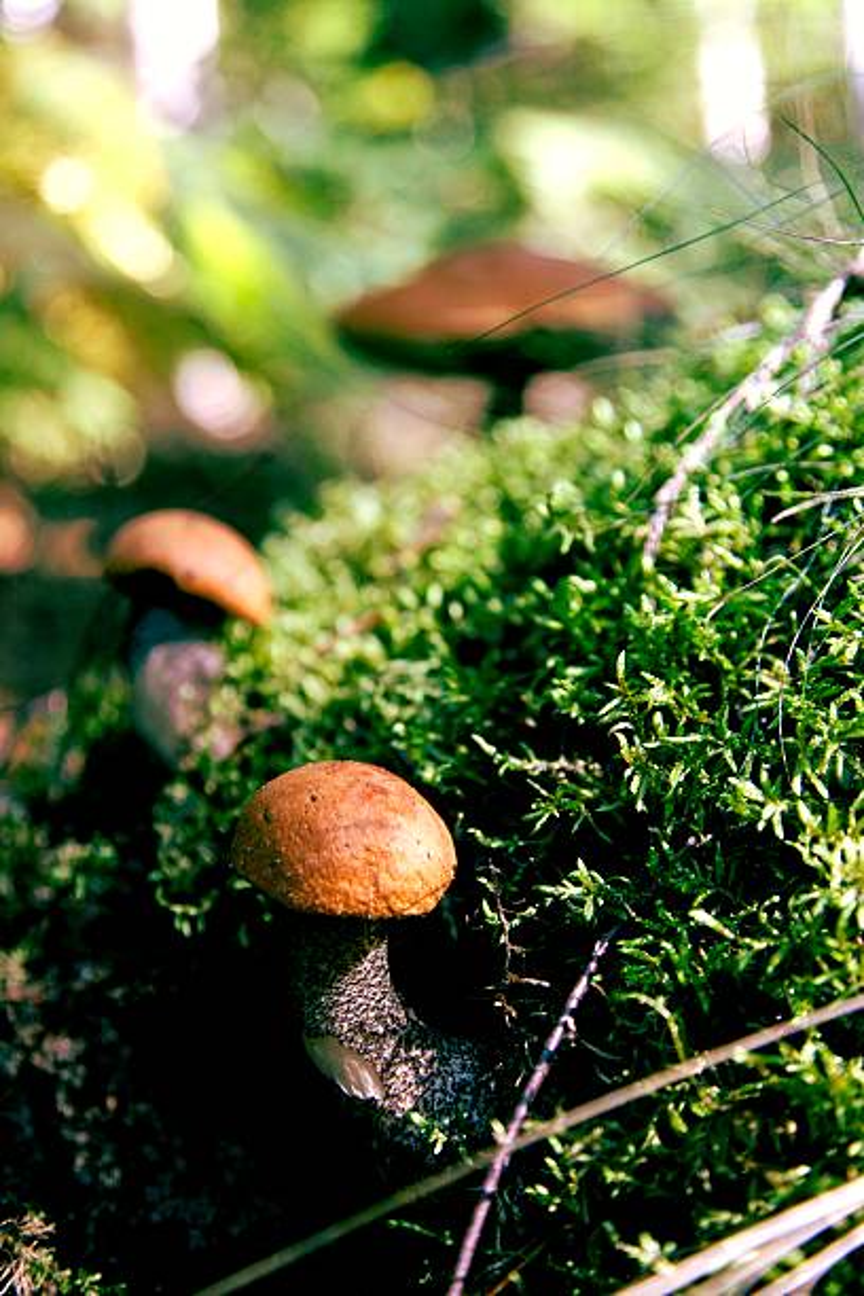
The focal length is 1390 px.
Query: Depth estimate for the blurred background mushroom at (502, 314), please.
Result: 592 mm
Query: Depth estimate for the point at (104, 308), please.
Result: 875 mm
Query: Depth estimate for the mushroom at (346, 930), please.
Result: 309 mm
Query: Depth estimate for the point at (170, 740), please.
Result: 400 mm
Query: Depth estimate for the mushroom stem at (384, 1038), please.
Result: 315 mm
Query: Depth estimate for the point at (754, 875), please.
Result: 307 mm
